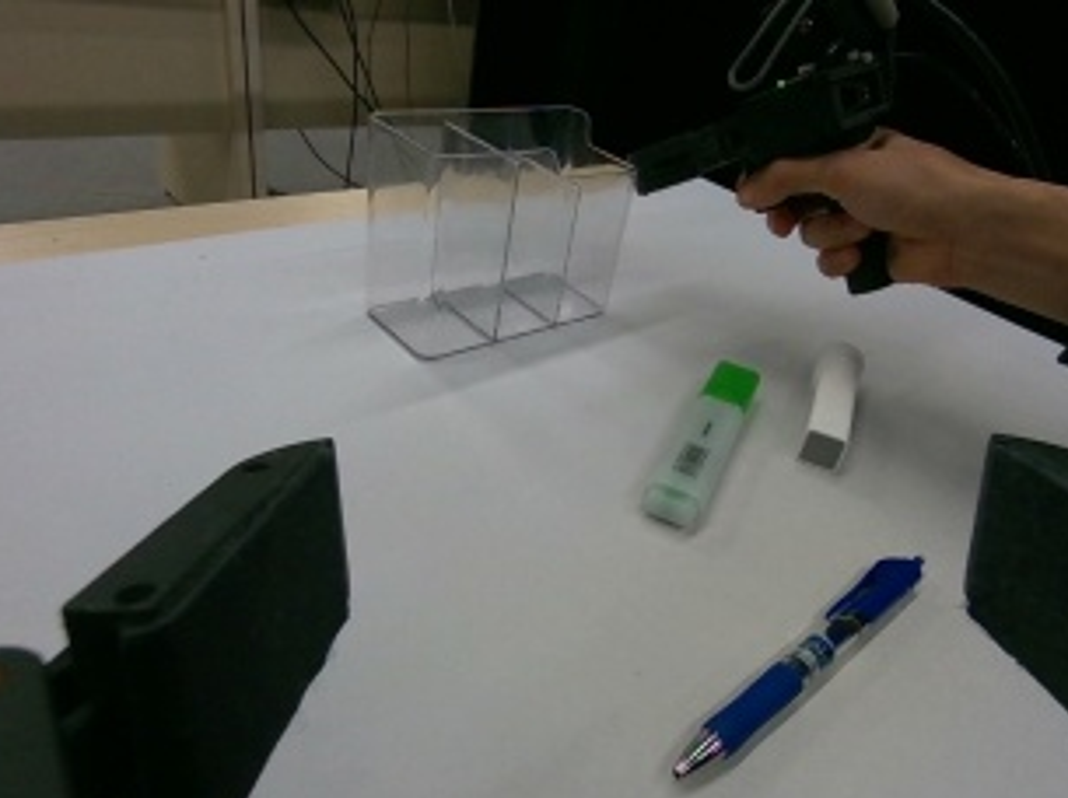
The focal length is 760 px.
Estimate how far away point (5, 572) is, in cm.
22.7
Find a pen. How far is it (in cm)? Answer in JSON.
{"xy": [894, 572], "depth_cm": 28.9}
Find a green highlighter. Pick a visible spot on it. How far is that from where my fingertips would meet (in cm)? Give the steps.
Where the fingertips would meet: pixel (662, 471), depth ≈ 11.4 cm
Green highlighter: pixel (705, 439), depth ≈ 33.2 cm
Forward = object depth - fingertip depth = 33.2 - 11.4 = 21.8 cm
Right of the fingertips ≈ 3.7 cm
Down from the fingertips ≈ 0.1 cm
Distance = √(forward² + right² + down²) = √(21.8² + 3.7² + 0.1²) = 22.1 cm
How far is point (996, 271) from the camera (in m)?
0.352
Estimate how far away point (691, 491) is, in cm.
30.0
